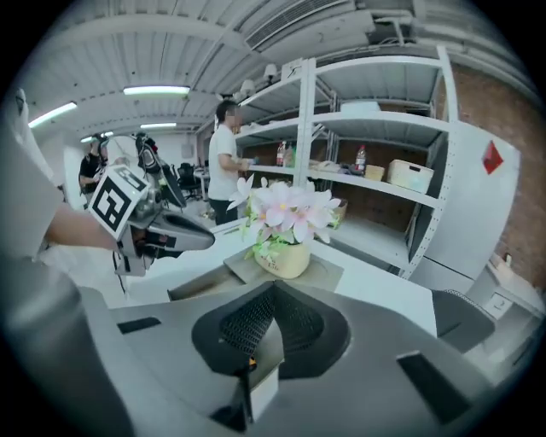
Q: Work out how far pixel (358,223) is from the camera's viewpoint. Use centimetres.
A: Around 111.9cm.
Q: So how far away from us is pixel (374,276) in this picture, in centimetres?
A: Around 30.9cm.
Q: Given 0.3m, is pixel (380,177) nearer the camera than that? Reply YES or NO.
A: NO.
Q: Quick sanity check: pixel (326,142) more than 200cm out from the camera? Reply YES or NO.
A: NO.
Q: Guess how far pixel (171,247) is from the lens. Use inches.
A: Around 6.3in.
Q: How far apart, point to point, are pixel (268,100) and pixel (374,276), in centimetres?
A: Around 186.0cm.
